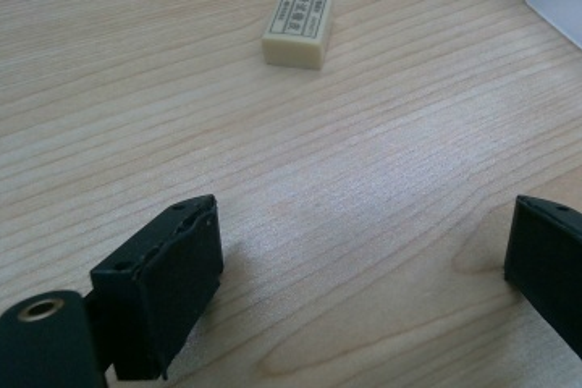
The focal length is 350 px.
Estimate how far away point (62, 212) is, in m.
0.11
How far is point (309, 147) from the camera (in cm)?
12.1
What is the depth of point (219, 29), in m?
0.15
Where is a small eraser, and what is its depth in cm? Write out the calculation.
Location: (299, 31)
Edge pixels: (268, 28), (326, 36)
Apparent span = √((326 - 268)² + (36 - 28)²) = 59 px
True span ≈ 2.2 cm
Depth = focal length × true span / apparent span = 350 × 2.2 / 59 = 13.1 cm
